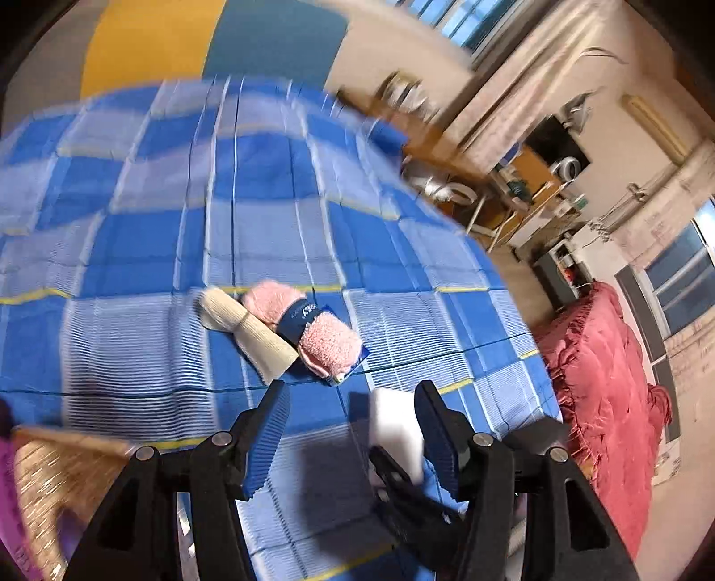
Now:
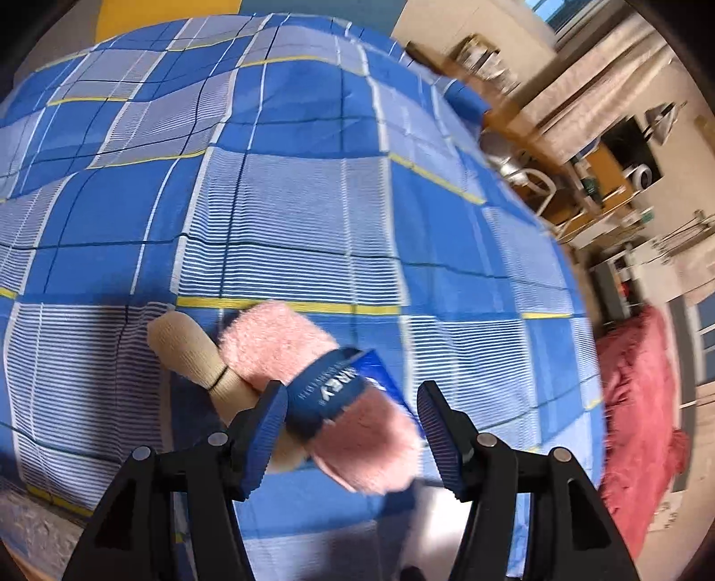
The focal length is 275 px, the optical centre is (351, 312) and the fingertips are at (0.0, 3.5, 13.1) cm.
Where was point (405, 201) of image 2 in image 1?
[338, 224]
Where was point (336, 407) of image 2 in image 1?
[311, 317]
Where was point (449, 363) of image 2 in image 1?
[381, 318]
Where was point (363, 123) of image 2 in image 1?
[307, 176]
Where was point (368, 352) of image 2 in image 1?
[325, 306]
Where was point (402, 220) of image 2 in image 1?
[337, 235]
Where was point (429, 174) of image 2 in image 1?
[354, 205]
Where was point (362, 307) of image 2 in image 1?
[318, 287]
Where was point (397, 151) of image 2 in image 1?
[330, 192]
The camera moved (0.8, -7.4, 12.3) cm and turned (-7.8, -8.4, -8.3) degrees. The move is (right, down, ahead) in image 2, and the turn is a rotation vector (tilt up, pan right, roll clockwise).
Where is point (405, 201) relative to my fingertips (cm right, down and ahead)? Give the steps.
Match in image 1: (338, 224)
Lens distortion: small
With the camera's turn undone = (338, 224) rotated by (7.8, 8.4, 8.3) degrees = (395, 182)
Shift in y = 182 − 201 = -19 px
Pixels from centre = 182 − 312 = -130 px
Depth = (focal length × move down − pixels from centre × move ahead) / shift = (275 × (-7.4) − (-130) × 12.3) / (-19) = (-2035 − (-1599)) / (-19) = -436 / (-19) = 22.9 cm
Right of the camera ≈ 4.9 cm
Down from the camera ≈ -9.9 cm
Offset = (right, down, depth) − fingertips = (4.9, -9.9, 22.9) − (0.0, 3.5, 13.1) = (4.9, -13.4, 9.8) cm
If I closed now, would that point be between the fingertips? no
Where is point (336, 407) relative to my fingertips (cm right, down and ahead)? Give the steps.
Match in image 1: (311, 317)
Lens distortion: small
With the camera's turn undone = (311, 317) rotated by (7.8, 8.4, 8.3) degrees = (354, 277)
Shift in y = 277 − 407 = -130 px
Pixels from centre = 277 − 312 = -35 px
Depth = (focal length × move down − pixels from centre × move ahead) / shift = (275 × (-7.4) − (-35) × 12.3) / (-130) = (-2035 − (-430.5)) / (-130) = -1604.5 / (-130) = 12.3 cm
Right of the camera ≈ -0.7 cm
Down from the camera ≈ 4.5 cm
Offset = (right, down, depth) − fingertips = (-0.7, 4.5, 12.3) − (0.0, 3.5, 13.1) = (-0.7, 1.0, -0.8) cm
If I closed now, would that point be between the fingertips? yes
